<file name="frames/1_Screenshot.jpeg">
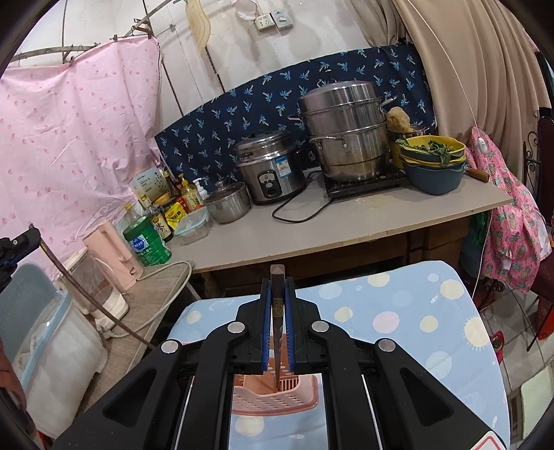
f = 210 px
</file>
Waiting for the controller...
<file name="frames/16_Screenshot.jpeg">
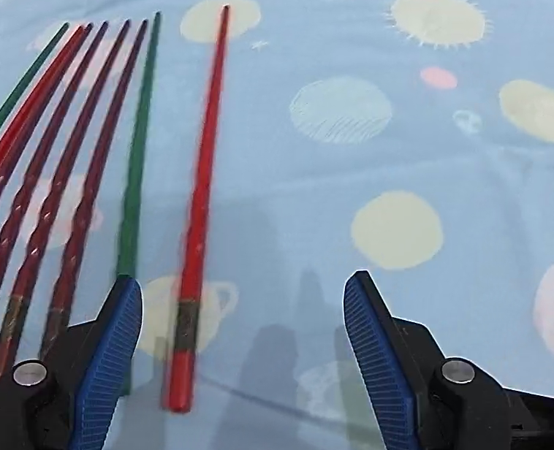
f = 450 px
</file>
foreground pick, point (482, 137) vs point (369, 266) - point (369, 266)
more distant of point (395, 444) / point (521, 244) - point (521, 244)
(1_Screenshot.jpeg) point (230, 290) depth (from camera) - 0.79 m
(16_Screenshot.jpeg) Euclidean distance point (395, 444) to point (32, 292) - 0.15 m
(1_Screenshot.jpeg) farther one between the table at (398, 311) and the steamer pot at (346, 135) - the steamer pot
